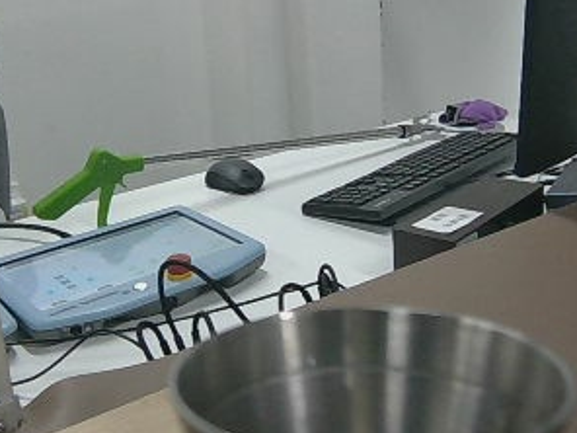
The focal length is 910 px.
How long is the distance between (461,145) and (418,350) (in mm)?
1403

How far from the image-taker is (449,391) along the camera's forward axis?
0.13 m

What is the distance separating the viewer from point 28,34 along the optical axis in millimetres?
2585

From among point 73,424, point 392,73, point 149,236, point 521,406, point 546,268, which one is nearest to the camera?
point 521,406

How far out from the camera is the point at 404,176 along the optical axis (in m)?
1.35

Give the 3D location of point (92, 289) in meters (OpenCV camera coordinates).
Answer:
(-0.220, 0.082, 1.020)

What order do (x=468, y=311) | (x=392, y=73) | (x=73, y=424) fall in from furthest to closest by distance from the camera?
1. (x=392, y=73)
2. (x=468, y=311)
3. (x=73, y=424)

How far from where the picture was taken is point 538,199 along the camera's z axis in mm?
1157

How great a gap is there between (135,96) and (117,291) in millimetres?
1903

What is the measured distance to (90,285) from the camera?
1032 mm

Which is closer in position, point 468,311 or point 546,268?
point 468,311

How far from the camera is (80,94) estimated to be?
2726mm

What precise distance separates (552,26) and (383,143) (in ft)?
2.29

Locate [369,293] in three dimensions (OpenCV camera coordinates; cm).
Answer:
(7.0, 6.7, 78.6)

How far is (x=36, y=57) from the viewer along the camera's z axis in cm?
261.7

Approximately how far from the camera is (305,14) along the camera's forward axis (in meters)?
2.64

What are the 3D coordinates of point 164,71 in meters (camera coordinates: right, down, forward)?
(-0.394, -0.463, 2.874)

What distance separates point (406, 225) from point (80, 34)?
188.3 cm

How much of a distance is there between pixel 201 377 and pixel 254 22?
2.68 meters

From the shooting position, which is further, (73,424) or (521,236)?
(521,236)

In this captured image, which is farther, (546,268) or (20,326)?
(20,326)

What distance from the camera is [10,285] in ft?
3.40
